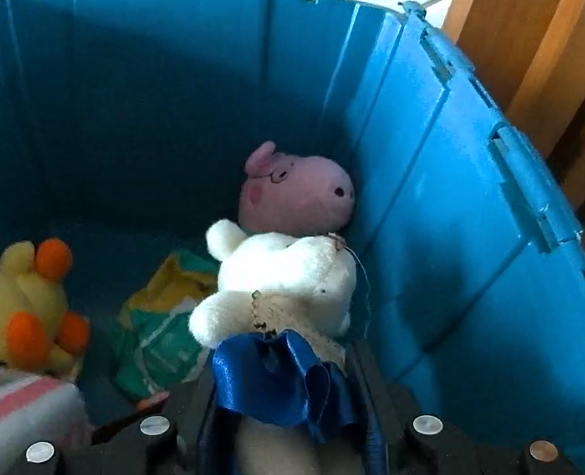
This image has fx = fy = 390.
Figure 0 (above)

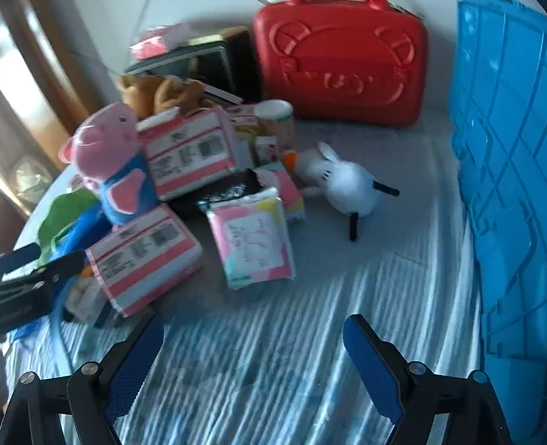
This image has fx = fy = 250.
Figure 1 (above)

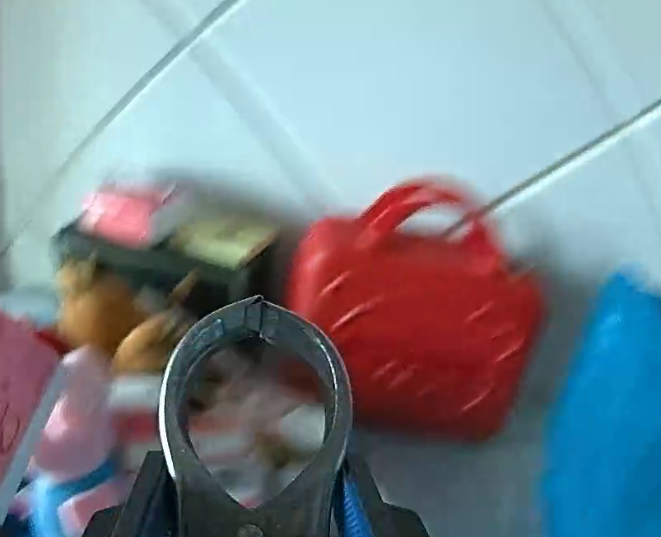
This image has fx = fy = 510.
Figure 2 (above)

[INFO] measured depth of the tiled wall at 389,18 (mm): 592
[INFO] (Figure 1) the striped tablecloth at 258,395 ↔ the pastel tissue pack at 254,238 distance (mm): 155
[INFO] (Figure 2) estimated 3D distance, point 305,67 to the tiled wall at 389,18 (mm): 128
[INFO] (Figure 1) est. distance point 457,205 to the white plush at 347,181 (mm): 184
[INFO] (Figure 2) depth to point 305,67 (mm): 634
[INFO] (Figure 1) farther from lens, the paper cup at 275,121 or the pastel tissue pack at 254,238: paper cup
